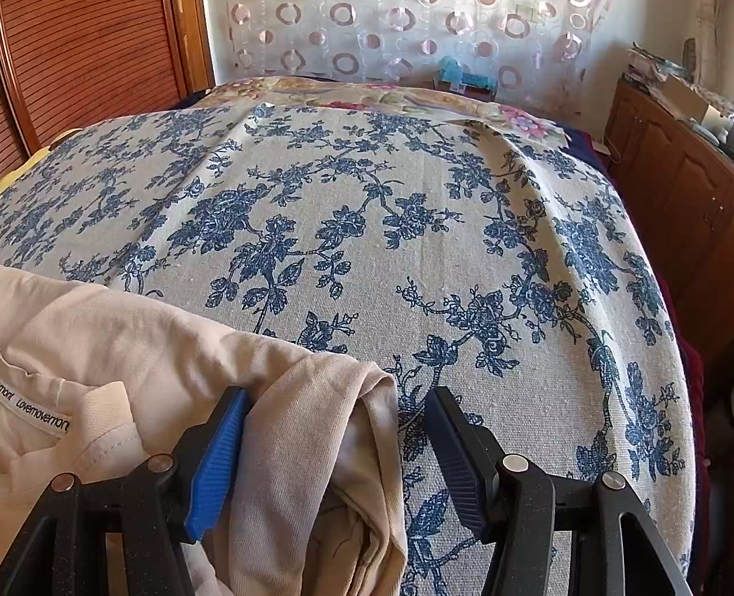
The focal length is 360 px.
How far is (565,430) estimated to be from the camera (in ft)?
0.390

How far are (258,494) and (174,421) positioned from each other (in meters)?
0.045

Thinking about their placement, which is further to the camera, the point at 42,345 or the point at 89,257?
the point at 89,257

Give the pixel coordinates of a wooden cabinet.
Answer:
(697, 200)

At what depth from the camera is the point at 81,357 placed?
11.7cm

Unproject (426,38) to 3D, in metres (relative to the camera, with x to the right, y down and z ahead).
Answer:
(0.345, -1.367, 1.516)

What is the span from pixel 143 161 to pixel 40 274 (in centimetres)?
14.2

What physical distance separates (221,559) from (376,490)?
0.053 m

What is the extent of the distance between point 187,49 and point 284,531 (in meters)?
1.538

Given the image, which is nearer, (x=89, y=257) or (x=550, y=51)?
(x=89, y=257)

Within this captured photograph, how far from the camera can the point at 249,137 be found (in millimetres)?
267

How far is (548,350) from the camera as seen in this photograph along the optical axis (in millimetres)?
144

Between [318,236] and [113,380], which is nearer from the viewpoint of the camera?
[113,380]

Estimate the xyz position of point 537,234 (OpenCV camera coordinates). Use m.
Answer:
(0.100, -0.037, 0.191)

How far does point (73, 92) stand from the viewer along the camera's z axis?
2.035 ft

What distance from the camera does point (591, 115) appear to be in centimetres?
153.4

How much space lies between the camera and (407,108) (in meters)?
1.043

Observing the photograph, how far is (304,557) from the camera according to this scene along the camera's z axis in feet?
0.260
